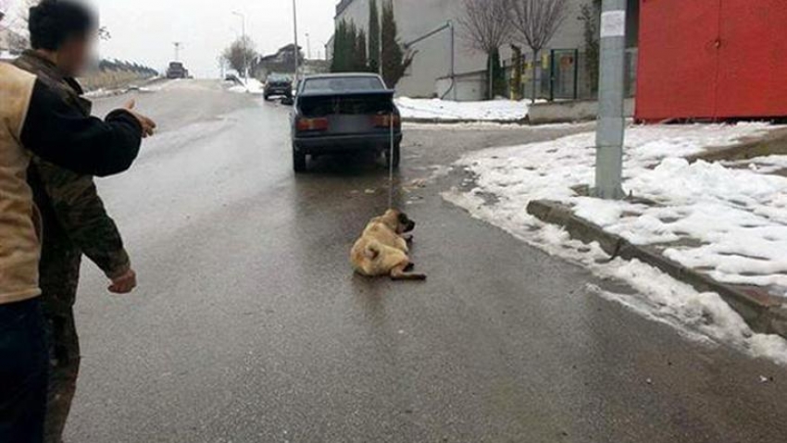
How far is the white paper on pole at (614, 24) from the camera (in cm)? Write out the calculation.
Endpoints: (612, 10), (612, 37)
Real size ≈ 28.5 cm
Size in the image = 37 - 10 = 27 px
Focal length ≈ 750 px
Depth = focal length · real size / size in the image = 750 · 28.5 / 27 = 791.7 cm
